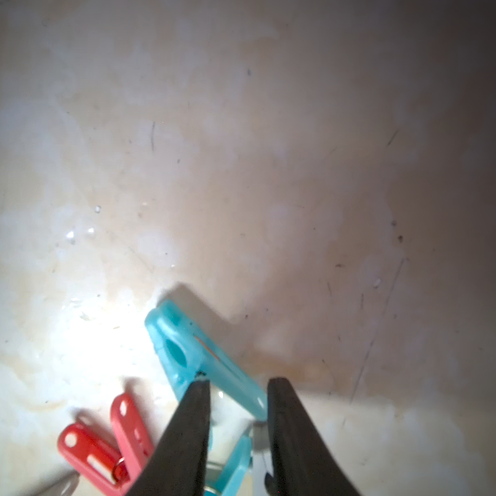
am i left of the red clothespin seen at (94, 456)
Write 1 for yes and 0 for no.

0

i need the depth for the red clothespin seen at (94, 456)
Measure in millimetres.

roughly 115 millimeters

